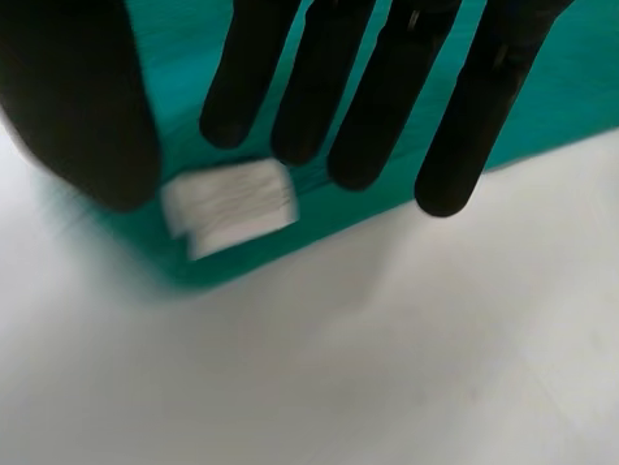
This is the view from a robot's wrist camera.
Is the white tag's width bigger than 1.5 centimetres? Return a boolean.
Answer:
True
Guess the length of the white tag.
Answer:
5.2 centimetres
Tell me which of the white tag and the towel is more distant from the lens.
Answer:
The towel
